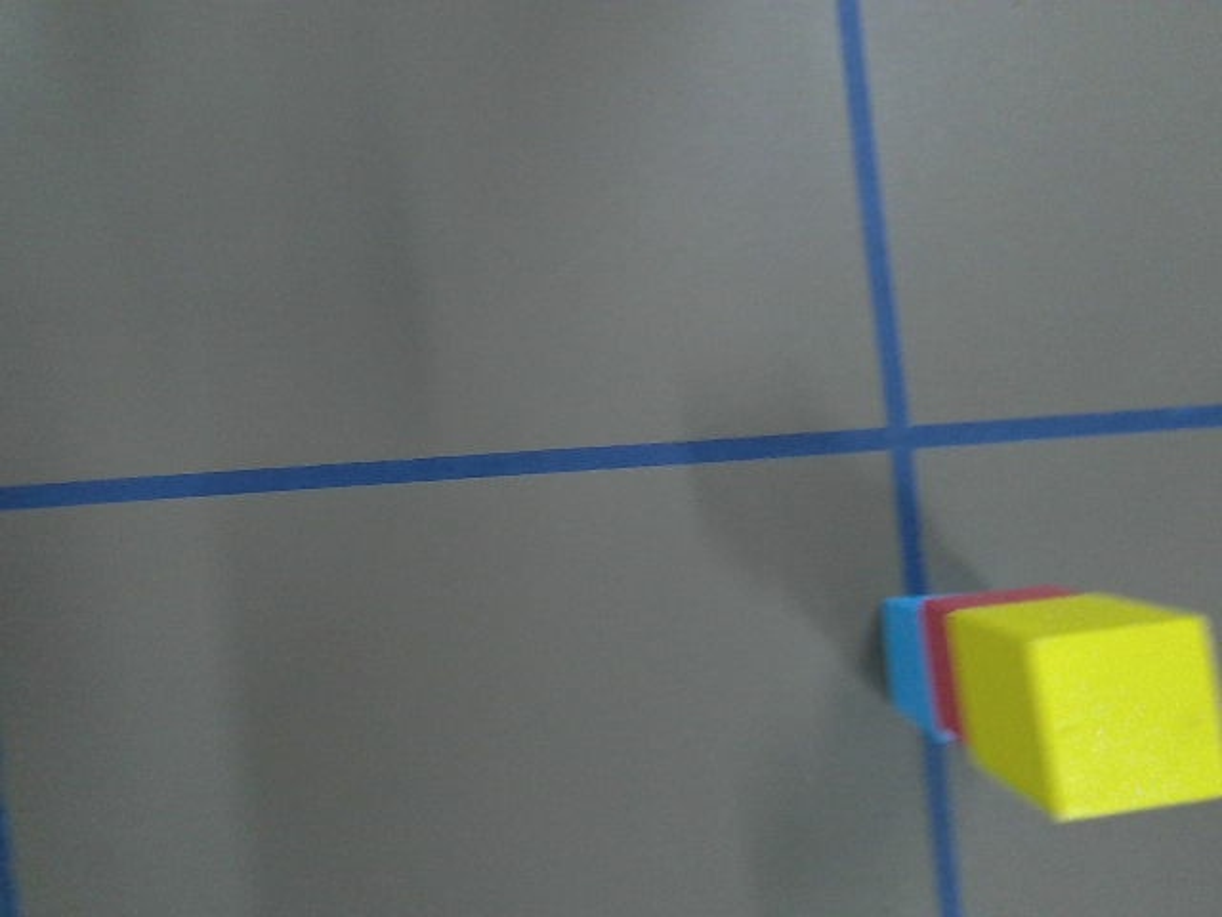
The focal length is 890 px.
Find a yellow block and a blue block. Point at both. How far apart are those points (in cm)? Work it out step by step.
Yellow block: at (1089, 692), depth: about 24.3 cm
Blue block: at (909, 677), depth: about 35.7 cm
Difference across the image: about 2.6 cm
Depth difference = 35.7 - 24.3 = 11.4 cm
Total distance = sqrt(difference across the image^2 + depth difference^2) = sqrt(2.6^2 + 11.4^2) = 11.7 cm
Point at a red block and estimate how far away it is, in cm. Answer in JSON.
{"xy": [944, 606], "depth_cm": 31.8}
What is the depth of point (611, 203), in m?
0.380
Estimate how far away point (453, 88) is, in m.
0.378
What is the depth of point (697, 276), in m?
0.381
